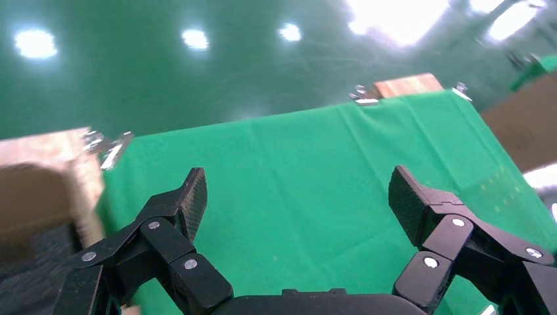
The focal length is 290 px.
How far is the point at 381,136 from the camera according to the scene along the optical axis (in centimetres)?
74.4

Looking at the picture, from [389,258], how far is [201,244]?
1.295 feet

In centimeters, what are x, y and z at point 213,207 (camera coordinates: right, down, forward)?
(-11.6, 8.2, 50.8)

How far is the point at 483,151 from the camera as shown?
2.979 feet

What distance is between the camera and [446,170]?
79.7 centimetres

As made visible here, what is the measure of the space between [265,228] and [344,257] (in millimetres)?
174

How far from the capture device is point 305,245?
0.55 metres

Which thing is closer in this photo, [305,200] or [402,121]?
[305,200]

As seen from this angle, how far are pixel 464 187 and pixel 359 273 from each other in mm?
458

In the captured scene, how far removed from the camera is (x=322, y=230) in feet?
1.89

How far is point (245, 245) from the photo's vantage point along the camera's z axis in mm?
498

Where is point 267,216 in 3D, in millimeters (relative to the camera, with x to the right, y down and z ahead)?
(-22, 106, 540)

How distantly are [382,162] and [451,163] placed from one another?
10.29 inches

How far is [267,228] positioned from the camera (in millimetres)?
530

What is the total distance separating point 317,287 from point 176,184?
0.32 meters

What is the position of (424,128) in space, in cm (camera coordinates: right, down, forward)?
(42.4, -9.4, 83.0)

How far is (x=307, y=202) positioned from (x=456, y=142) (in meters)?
0.58

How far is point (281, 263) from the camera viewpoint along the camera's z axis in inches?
20.35

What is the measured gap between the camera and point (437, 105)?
35.57 inches

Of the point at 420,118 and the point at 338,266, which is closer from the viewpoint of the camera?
the point at 338,266
